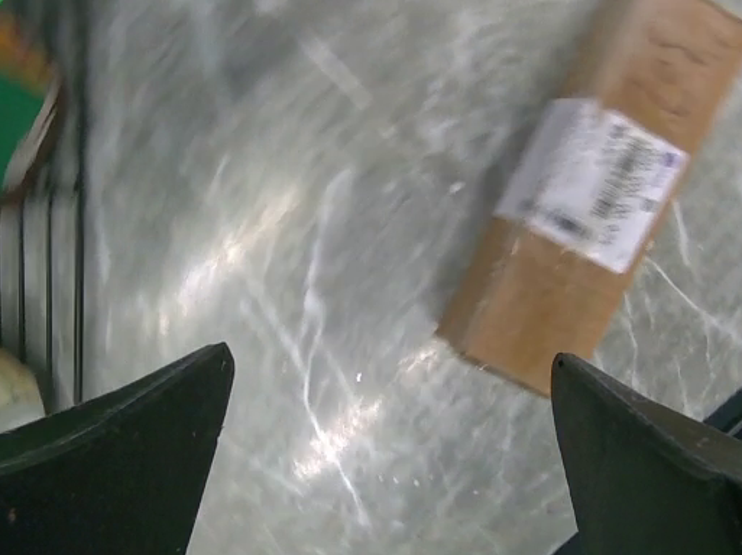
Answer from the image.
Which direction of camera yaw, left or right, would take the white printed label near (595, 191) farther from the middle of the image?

left

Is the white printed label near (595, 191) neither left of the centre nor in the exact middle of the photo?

yes

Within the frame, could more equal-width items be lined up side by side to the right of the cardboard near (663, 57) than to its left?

no

